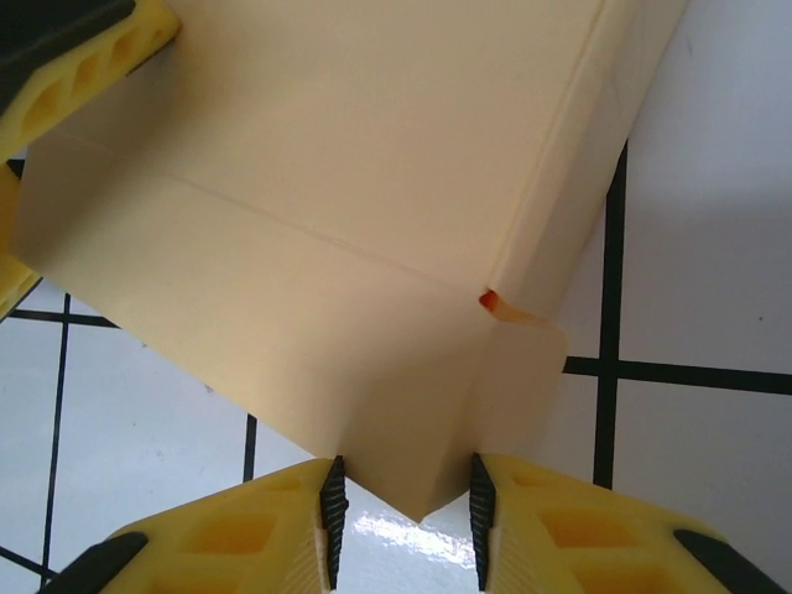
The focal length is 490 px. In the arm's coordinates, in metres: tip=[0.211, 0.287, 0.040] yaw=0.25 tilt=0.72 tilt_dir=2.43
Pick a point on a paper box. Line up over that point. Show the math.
Paper box: at (295, 201)
Where the gripper would land: (406, 482)
Offset right in the image: about -0.017 m
Offset up in the image: about 0.054 m
Image right, in the arm's axes = (cos(yaw), sin(yaw)) = (cos(0.25), sin(0.25)) = (0.969, 0.247)
Image up, in the arm's axes = (-sin(yaw), cos(yaw)) = (-0.247, 0.969)
Move = offset right * image right + offset up * image up = -0.017 * (0.969, 0.247) + 0.054 * (-0.247, 0.969) = (-0.030, 0.048) m
New position = tip + move = (0.211, 0.287) + (-0.030, 0.048) = (0.181, 0.335) m
Distance to move = sqrt((-0.030)^2 + 0.048^2) = 0.057 m
Lined up before moving (within 0.02 m)? 0.057 >= 0.02, so no
